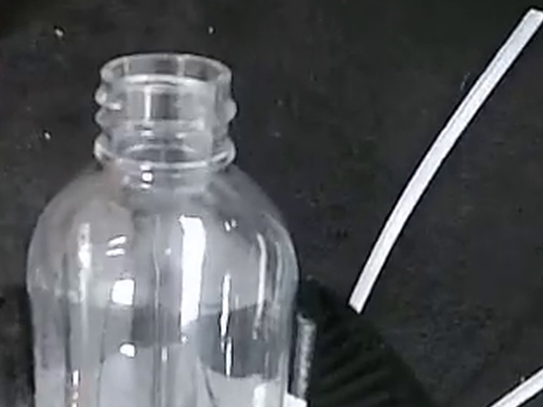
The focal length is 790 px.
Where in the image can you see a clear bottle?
[159,320]

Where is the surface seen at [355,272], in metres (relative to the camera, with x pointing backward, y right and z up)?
(-0.190, 0.019, -0.016)

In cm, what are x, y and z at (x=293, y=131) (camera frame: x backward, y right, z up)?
(-17.0, 0.5, 1.5)

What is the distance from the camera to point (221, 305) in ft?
0.381

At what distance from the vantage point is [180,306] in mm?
114

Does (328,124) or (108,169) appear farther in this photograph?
(328,124)

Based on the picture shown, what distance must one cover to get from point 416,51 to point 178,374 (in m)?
0.085

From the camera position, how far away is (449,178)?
179mm

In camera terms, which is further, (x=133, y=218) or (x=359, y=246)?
(x=359, y=246)

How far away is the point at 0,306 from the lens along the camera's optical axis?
0.121 metres

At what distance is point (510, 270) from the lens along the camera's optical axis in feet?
0.636

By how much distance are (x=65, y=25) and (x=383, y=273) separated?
0.304ft

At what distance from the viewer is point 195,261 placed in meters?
0.114

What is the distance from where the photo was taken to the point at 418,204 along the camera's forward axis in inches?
7.17

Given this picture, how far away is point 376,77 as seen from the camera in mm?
166

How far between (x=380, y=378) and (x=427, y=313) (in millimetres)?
89

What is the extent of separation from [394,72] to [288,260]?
58 mm
